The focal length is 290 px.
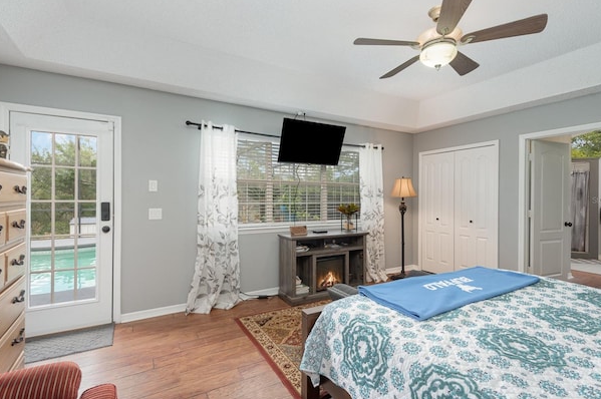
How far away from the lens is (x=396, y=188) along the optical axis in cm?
457

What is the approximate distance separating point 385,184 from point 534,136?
2.06m

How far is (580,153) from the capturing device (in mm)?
5975

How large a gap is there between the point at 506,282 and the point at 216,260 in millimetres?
2853

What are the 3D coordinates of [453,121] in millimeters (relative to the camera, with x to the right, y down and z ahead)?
(2290, -1164, 4286)

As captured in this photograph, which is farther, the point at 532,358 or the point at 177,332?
the point at 177,332

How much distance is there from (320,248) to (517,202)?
266 cm

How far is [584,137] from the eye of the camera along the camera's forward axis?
5.98 m

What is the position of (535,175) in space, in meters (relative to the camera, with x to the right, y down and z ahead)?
(3.07, -0.31, 3.70)

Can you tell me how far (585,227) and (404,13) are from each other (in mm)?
6390

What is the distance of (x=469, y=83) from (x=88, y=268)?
4975mm

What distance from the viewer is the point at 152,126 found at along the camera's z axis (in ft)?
10.6

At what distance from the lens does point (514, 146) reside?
377 centimetres

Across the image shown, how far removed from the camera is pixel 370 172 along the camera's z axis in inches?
181

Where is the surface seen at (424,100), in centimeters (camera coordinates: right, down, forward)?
(196, -155, 450)

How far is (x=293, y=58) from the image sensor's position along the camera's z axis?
10.3 feet

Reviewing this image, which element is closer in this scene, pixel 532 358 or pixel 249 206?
pixel 532 358

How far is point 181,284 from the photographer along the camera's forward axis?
337 centimetres

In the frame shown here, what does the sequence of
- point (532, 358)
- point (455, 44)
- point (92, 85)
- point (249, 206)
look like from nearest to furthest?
1. point (532, 358)
2. point (455, 44)
3. point (92, 85)
4. point (249, 206)

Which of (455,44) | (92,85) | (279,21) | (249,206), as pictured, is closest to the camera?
(455,44)

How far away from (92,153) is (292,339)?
107 inches

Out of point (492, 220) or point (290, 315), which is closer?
point (290, 315)

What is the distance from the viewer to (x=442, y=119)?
4305 millimetres
